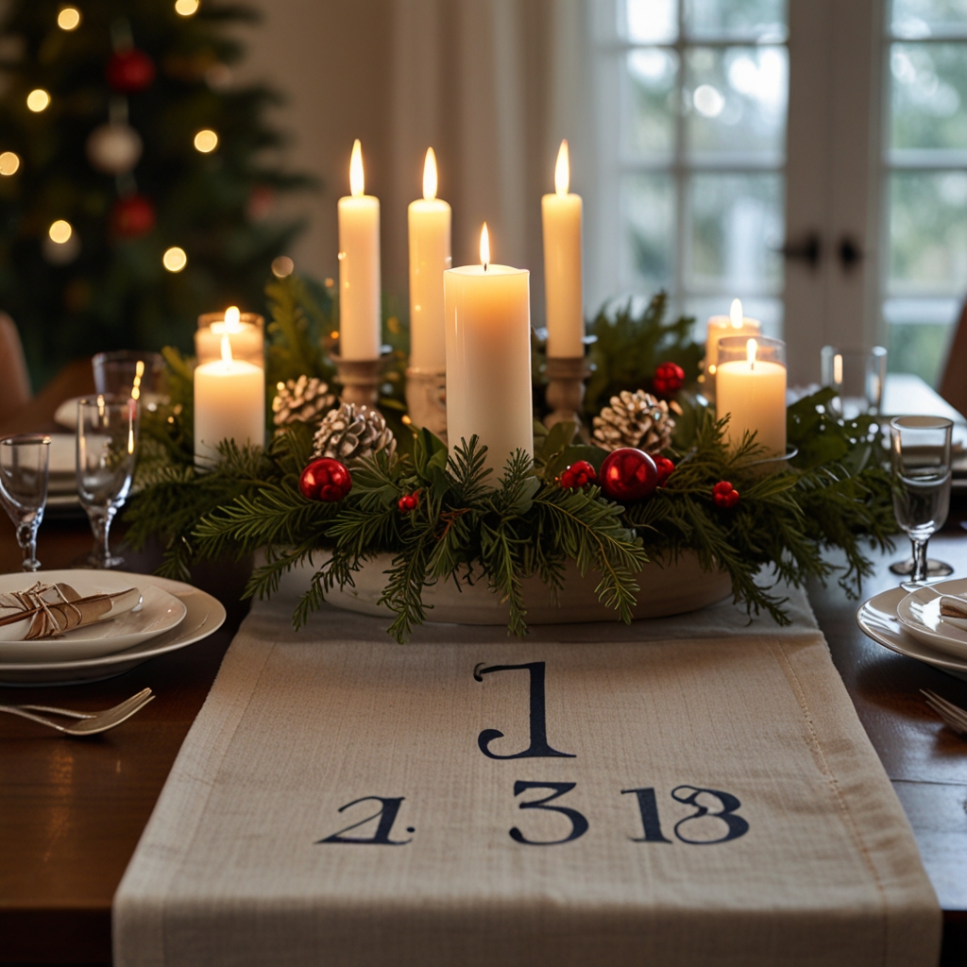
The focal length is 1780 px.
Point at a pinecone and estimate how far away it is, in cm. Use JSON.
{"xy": [635, 423], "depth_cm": 152.8}
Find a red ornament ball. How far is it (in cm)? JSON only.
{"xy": [629, 475], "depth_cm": 138.1}
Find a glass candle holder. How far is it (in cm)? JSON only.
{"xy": [753, 391], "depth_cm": 145.4}
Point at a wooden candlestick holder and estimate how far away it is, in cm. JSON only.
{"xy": [566, 389], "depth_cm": 161.1}
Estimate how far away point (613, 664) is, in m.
1.34
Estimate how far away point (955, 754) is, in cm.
122.5
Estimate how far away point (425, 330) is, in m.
1.59
